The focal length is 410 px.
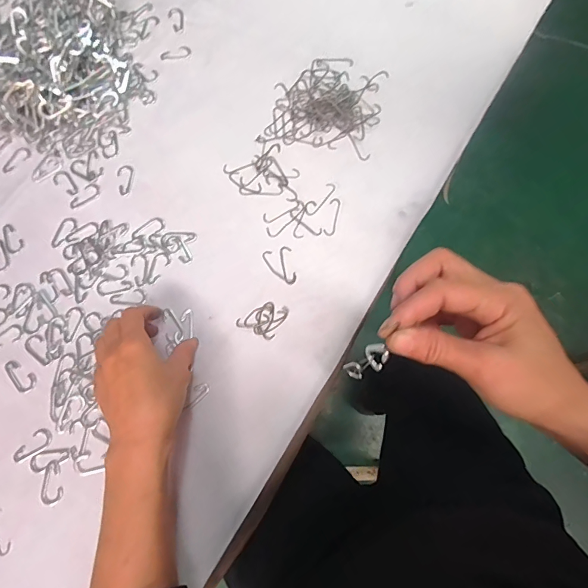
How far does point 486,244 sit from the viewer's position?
4.528 ft

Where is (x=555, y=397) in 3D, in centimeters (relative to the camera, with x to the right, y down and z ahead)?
(14.0, 5.6, 22.1)

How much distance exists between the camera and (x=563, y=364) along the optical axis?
0.227 m

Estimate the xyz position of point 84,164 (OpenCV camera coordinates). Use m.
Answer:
(-0.235, -0.145, 0.459)

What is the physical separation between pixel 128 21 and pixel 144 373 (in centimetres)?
45.6

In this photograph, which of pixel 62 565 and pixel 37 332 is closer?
pixel 62 565

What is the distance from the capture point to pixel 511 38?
507 mm

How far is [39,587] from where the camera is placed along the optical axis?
0.333m

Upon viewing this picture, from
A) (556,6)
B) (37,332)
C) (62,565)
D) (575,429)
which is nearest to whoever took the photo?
(575,429)

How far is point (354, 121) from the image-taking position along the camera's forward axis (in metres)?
0.475

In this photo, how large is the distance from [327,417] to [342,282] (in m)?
0.825

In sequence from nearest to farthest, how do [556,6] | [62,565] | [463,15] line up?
[62,565], [463,15], [556,6]

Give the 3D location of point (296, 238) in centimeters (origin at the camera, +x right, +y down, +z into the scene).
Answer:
(0.3, -5.8, 43.5)

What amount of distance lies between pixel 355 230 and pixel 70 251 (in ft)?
0.989

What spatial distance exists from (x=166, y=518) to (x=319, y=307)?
9.16 inches

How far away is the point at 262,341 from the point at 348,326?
0.281 feet

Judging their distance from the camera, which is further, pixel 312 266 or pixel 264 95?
pixel 264 95

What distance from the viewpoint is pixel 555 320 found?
117.6 centimetres

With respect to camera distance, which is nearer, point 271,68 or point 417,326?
point 417,326

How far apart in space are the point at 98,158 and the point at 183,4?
9.40 inches

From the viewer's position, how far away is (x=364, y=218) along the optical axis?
44.1 centimetres

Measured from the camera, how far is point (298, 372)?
386 mm

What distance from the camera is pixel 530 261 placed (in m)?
1.322
